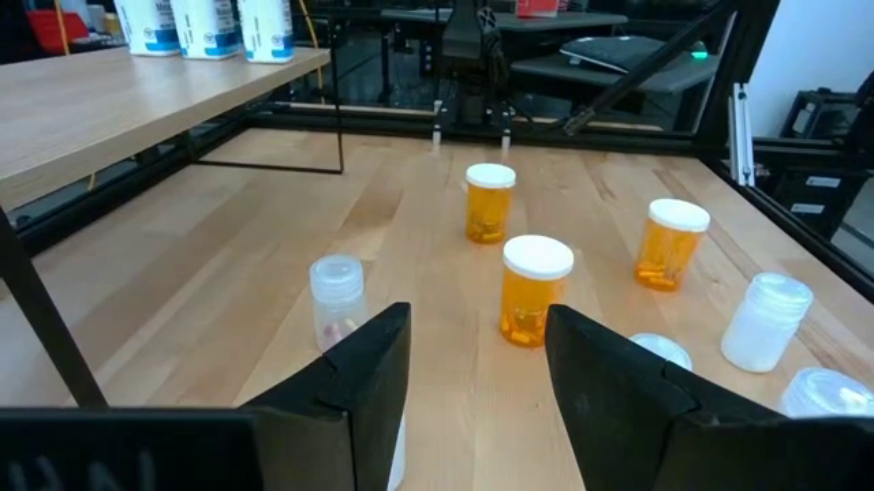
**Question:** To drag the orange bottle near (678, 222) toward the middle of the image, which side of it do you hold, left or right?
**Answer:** left

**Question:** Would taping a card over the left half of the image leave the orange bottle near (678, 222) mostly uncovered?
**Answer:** yes

